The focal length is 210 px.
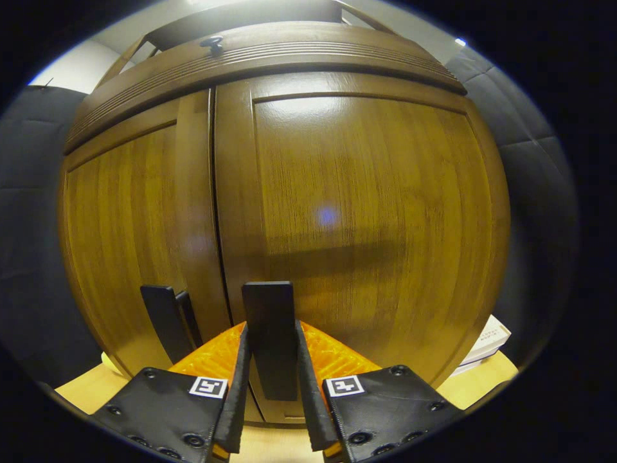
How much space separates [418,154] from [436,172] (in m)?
0.022

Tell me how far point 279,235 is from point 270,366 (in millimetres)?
109

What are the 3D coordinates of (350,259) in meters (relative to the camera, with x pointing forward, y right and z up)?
(0.146, 0.031, -0.022)

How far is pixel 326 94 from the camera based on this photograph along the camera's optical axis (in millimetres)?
130

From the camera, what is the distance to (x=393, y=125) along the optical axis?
135mm

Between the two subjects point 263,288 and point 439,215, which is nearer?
point 263,288

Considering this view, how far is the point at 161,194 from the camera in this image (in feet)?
0.454

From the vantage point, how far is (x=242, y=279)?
14.5 cm

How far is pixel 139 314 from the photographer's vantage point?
149 millimetres

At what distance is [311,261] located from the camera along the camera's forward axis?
0.477ft

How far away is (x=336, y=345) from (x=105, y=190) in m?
0.261

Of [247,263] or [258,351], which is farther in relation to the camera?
[247,263]

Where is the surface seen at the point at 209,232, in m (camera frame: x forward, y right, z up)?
(0.140, -0.072, -0.001)

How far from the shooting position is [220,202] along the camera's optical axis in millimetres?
138

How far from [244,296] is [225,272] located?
37mm

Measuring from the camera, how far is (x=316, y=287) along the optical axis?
148 millimetres

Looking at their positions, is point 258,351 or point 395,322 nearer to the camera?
point 258,351
